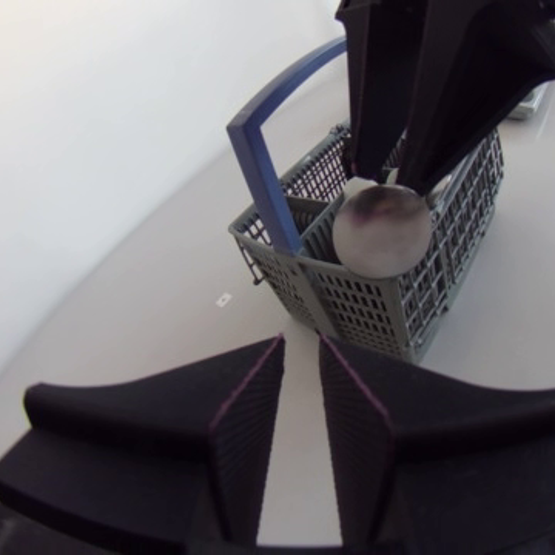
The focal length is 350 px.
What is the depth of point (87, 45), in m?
0.501
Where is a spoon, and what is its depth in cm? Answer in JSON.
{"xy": [378, 228], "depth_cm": 13.0}
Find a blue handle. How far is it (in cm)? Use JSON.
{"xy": [270, 170], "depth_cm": 18.8}
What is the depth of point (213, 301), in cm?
40.7
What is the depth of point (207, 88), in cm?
71.5
